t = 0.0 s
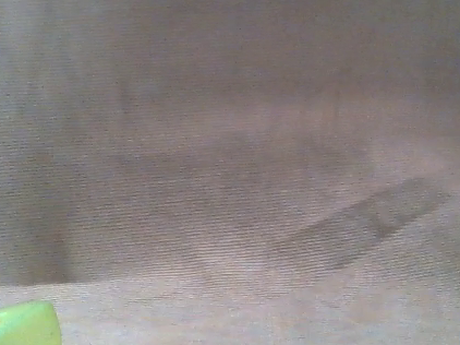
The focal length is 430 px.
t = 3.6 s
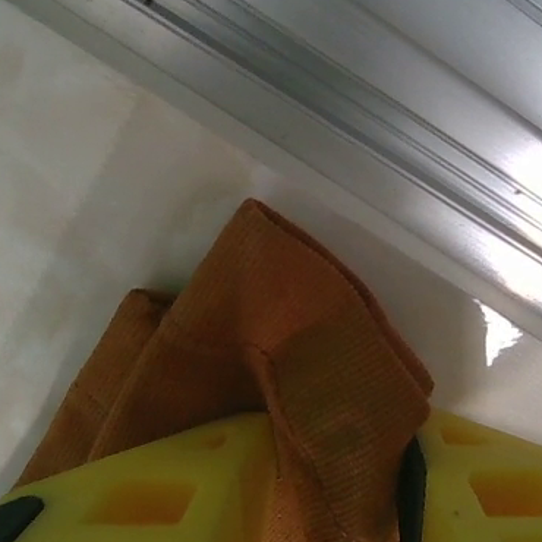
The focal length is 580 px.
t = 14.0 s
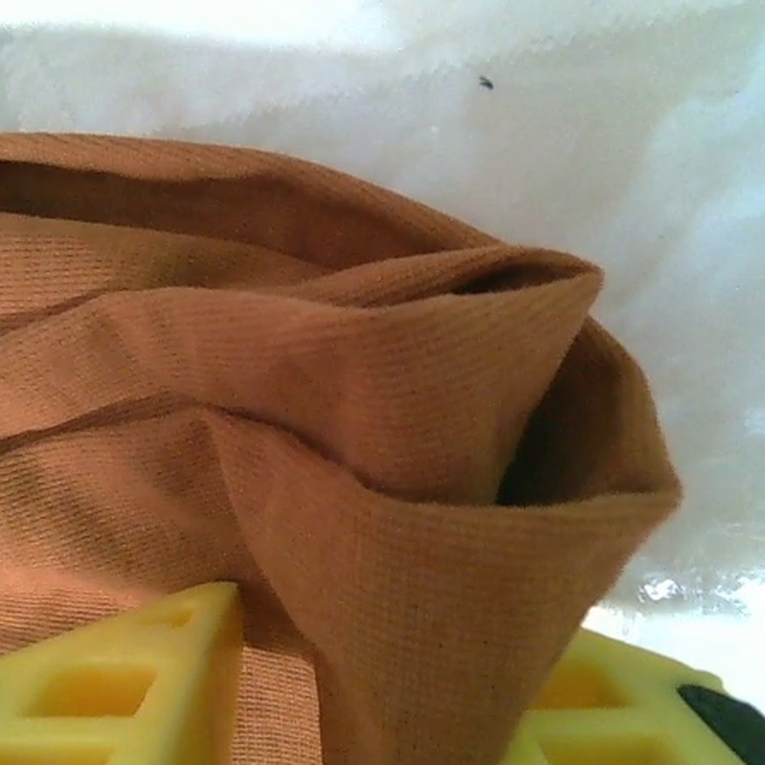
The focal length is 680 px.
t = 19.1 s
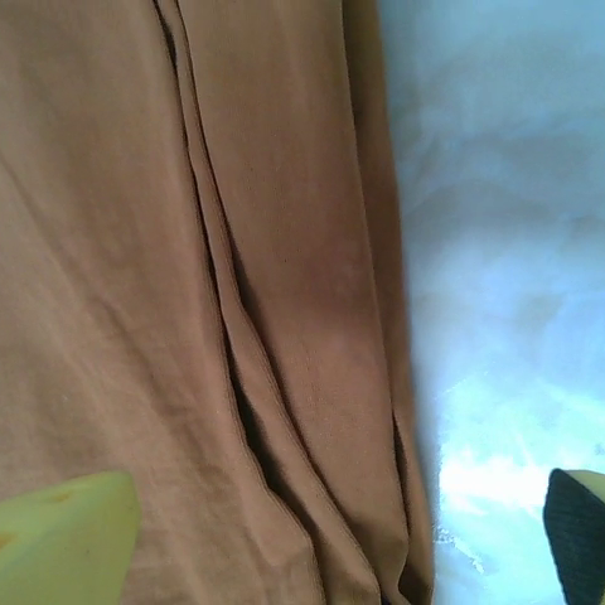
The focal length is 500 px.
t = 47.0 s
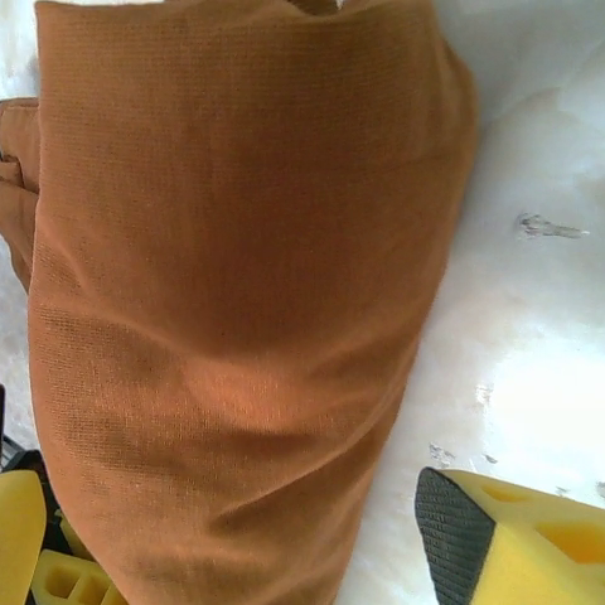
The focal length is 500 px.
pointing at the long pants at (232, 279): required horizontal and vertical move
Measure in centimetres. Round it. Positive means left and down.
(0, -4)
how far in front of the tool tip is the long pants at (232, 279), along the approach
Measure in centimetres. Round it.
2
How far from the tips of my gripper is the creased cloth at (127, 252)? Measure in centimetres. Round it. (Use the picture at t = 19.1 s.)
14
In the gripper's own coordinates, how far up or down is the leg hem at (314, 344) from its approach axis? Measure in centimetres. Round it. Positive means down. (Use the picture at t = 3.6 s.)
-2
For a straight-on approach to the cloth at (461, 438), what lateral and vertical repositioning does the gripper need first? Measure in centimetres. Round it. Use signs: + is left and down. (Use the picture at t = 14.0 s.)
(-1, -4)
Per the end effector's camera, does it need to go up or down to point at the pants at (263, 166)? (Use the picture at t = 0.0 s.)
up
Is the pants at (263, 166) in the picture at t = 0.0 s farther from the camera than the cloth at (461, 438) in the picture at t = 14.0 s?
Yes.
